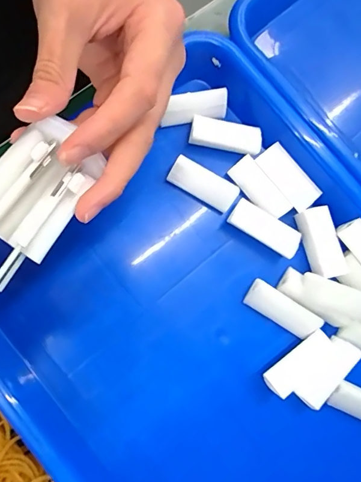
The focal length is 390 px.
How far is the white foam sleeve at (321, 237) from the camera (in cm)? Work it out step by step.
Endpoints: (309, 208), (332, 277)
Physical size: about 4.7 cm
Apparent size = sqrt((332 - 309)^2 + (277 - 208)^2) = 73 px
Distance from the camera = focal length * physical size / apparent size = 390 * 4.7 / 73 = 25.1 cm
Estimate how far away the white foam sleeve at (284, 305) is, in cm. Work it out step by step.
Endpoints: (250, 286), (319, 329)
Physical size: about 5.1 cm
Apparent size = sqrt((319 - 250)^2 + (329 - 286)^2) = 81 px
Distance from the camera = focal length * physical size / apparent size = 390 * 5.1 / 81 = 24.6 cm
